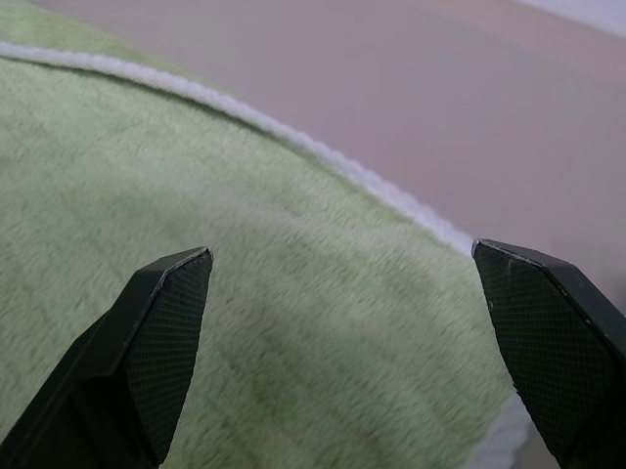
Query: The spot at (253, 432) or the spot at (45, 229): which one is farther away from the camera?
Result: The spot at (45, 229)
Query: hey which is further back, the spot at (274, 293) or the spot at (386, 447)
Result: The spot at (274, 293)
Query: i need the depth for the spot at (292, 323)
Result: 13.2 centimeters
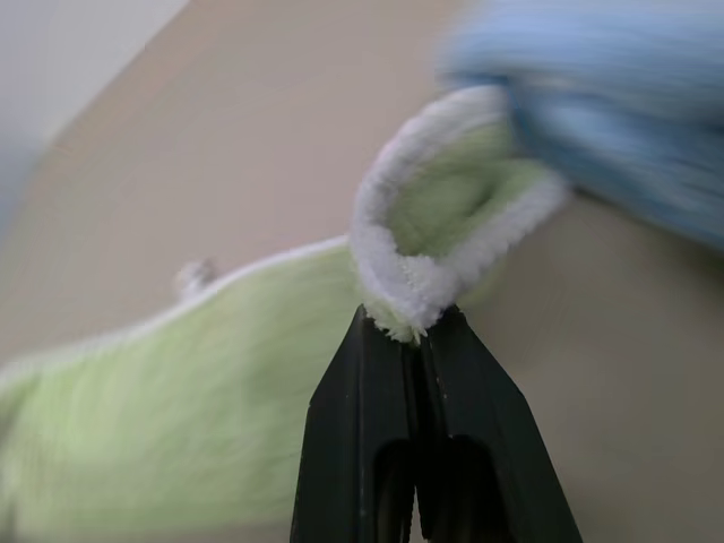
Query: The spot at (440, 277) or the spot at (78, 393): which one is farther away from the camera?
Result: The spot at (78, 393)
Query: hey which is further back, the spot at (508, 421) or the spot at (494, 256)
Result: The spot at (494, 256)
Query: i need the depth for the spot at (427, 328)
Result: 7.1 centimeters
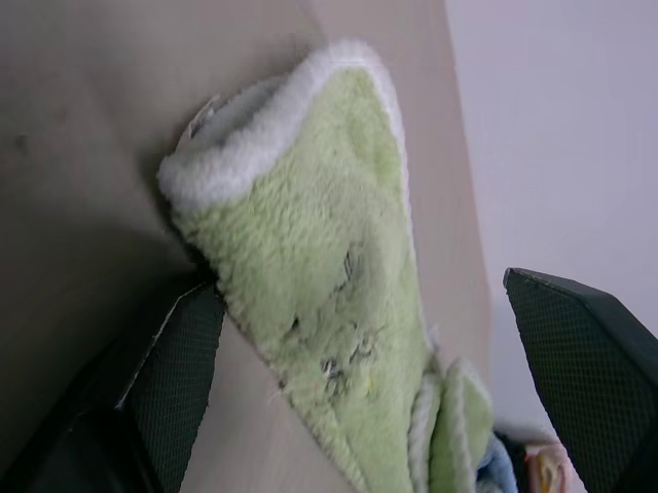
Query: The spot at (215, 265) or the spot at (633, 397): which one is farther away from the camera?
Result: The spot at (215, 265)
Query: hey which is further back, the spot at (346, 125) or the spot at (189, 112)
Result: The spot at (346, 125)
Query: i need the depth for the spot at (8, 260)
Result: 6.2 centimeters
